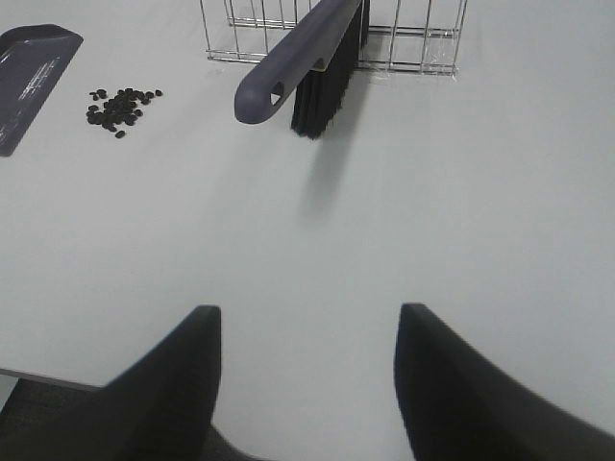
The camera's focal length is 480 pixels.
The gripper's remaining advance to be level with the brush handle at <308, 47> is 289 millimetres.
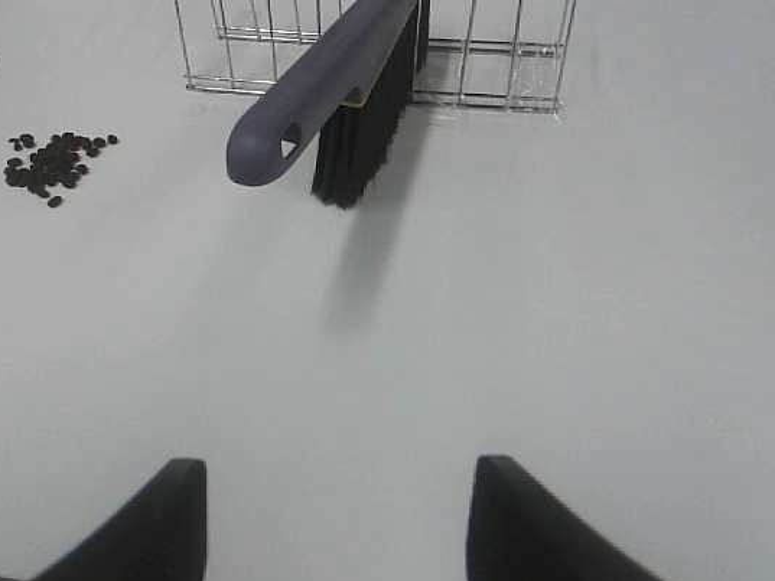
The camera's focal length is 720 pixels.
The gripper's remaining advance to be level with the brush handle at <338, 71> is 289 millimetres.
